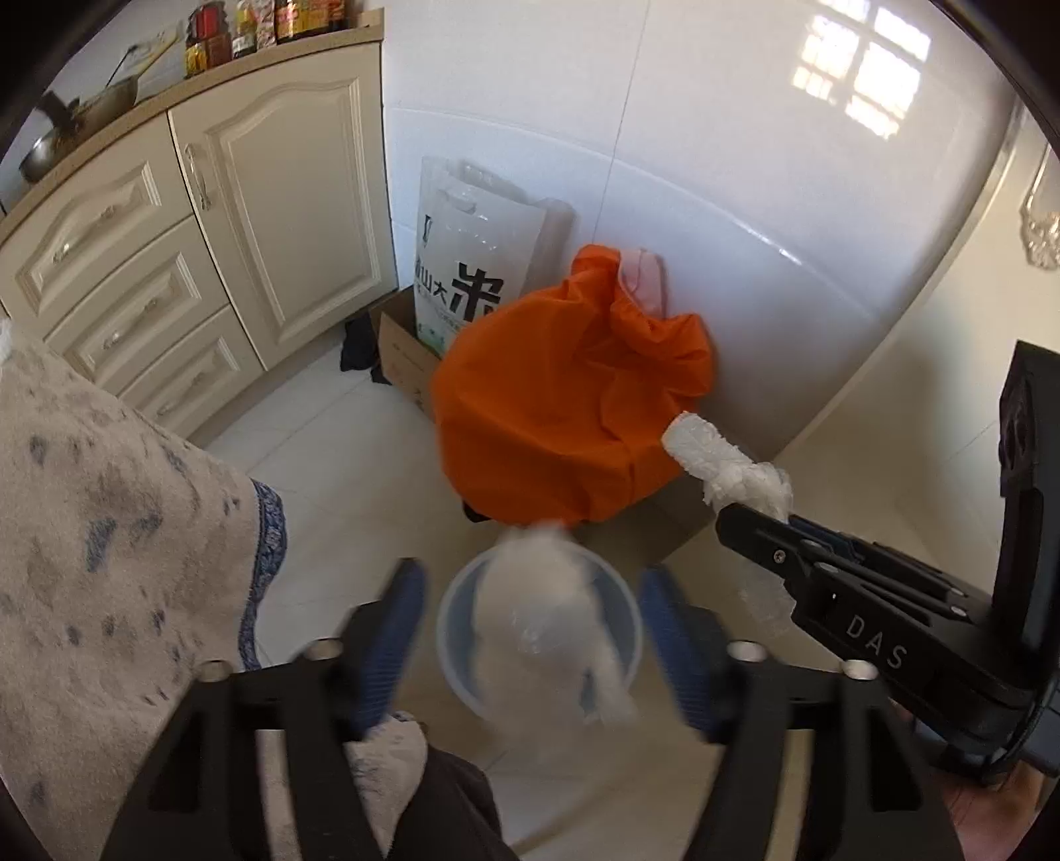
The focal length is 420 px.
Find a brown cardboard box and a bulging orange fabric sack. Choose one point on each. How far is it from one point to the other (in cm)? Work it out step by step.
Brown cardboard box: at (401, 352), depth ≈ 78.3 cm
Bulging orange fabric sack: at (577, 398), depth ≈ 52.4 cm
Difference in the image plane ≈ 34.9 cm
Depth difference = 78.3 - 52.4 = 25.9 cm
Total distance = √(difference in the image plane² + depth difference²) = √(34.9² + 25.9²) = 43.5 cm
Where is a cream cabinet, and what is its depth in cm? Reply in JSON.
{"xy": [285, 199], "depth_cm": 56.5}
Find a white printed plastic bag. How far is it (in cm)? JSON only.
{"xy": [464, 265], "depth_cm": 56.3}
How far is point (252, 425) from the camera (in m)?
0.837
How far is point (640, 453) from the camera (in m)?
0.473
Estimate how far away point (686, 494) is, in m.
0.767
